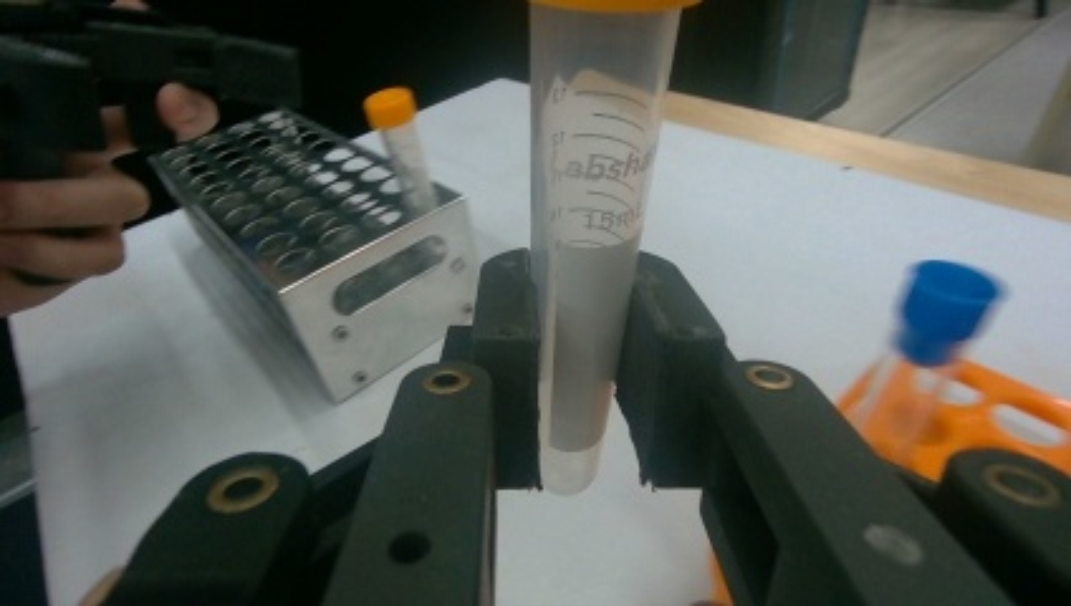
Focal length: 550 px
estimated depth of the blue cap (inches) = 4
